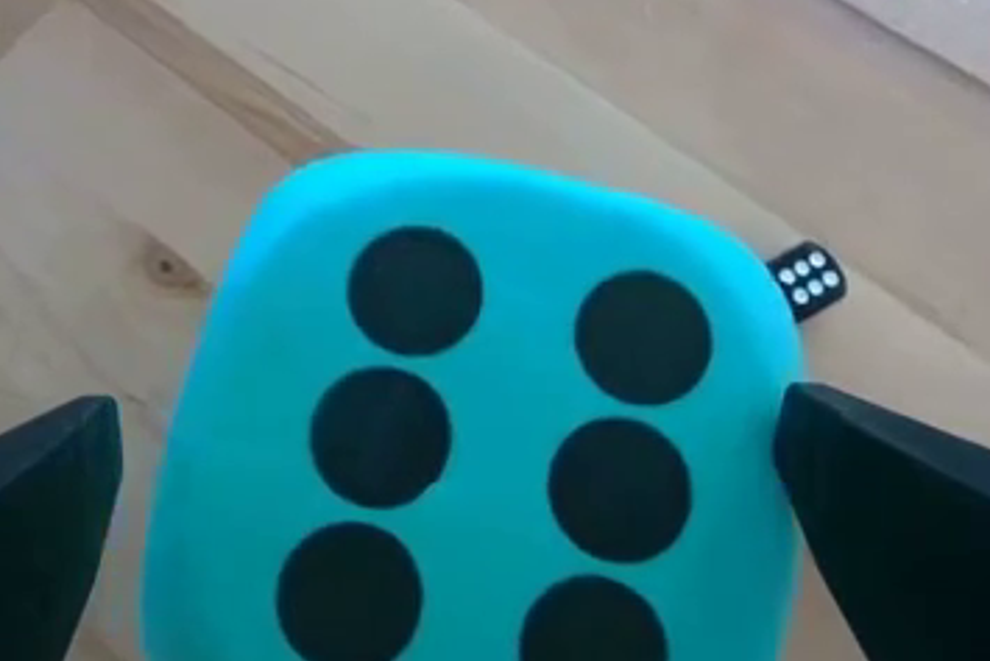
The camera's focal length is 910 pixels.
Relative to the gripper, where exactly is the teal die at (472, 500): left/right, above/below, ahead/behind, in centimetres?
0.0 centimetres left, 0.5 centimetres down, 0.4 centimetres back
